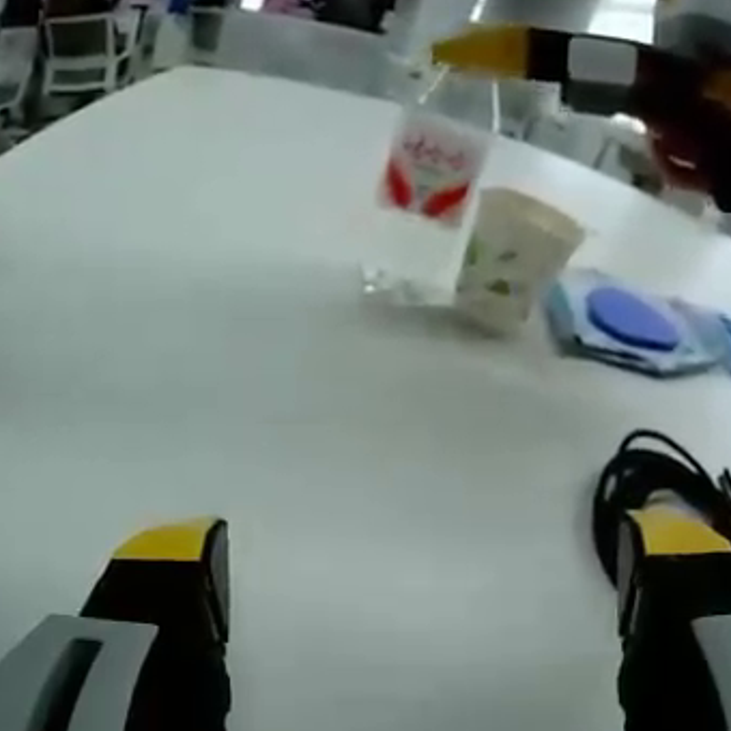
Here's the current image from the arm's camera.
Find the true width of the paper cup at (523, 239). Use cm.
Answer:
about 5.4 centimeters
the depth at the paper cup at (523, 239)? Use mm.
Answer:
about 249 millimeters
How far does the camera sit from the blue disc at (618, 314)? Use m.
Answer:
about 0.362 meters
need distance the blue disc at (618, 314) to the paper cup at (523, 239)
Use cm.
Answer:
about 16.5 centimeters
